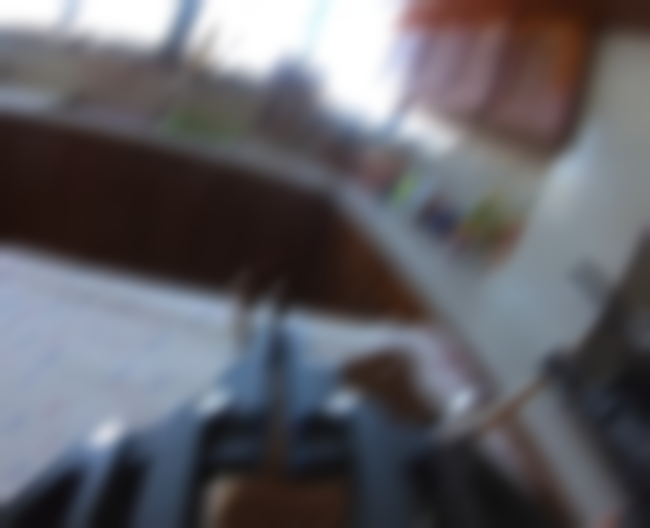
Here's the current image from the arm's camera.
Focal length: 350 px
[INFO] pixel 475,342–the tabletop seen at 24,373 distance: 26.6 in
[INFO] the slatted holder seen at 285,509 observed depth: 7.3 in
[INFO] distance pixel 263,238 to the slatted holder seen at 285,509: 45.4 in
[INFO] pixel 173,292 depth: 17.8 in
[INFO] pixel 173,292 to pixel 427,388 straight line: 15.9 in
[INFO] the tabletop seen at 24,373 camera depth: 9.1 in
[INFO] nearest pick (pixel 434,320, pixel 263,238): Pixel 434,320
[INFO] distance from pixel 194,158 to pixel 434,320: 35.0 in
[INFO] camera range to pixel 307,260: 53.7 in
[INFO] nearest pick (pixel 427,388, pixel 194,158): Pixel 427,388
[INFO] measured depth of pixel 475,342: 23.6 in
